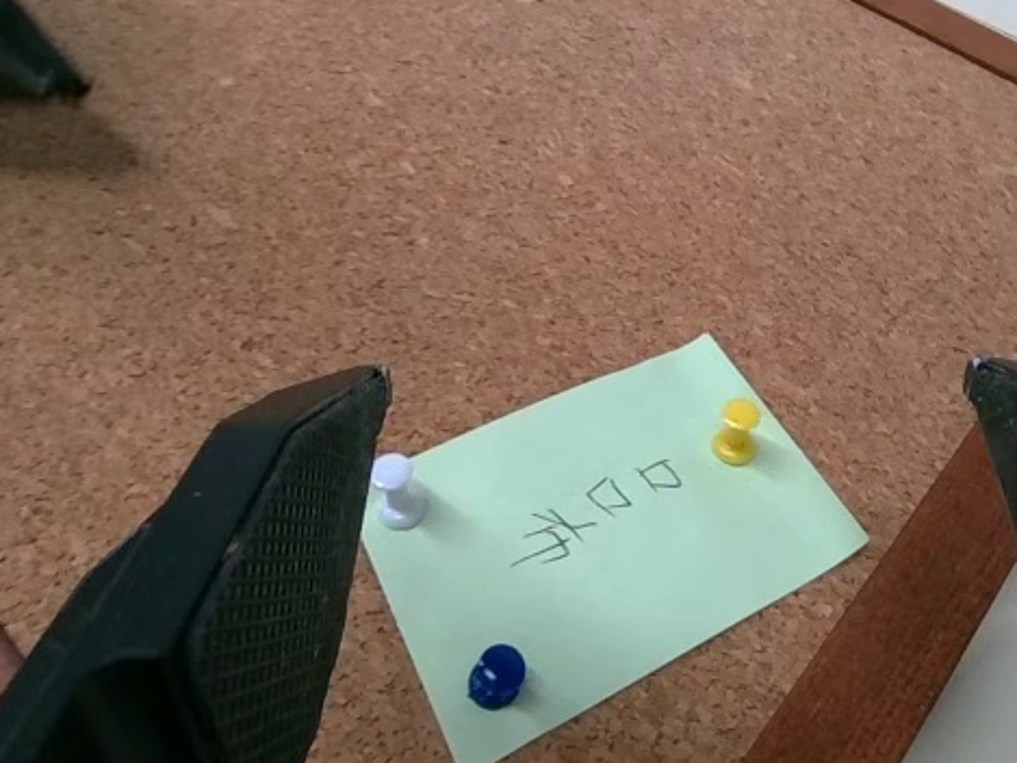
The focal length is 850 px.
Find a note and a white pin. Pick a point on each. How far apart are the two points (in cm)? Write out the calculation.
Note: at (619, 542), depth ~ 14.1 cm
White pin: at (397, 493), depth ~ 13.8 cm
Offset across the image ~ 3.7 cm
Depth offset = 14.1 - 13.8 = 0.3 cm
Straight-line distance = sqrt(offset across the image**2 + depth offset**2) = sqrt(3.7**2 + 0.3**2) = 3.7 cm
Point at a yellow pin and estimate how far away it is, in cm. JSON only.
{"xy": [738, 428], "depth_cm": 14.6}
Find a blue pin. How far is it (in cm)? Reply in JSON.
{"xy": [495, 677], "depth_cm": 12.0}
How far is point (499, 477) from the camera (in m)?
0.146
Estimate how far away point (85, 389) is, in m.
0.149
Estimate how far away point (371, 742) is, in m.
0.119
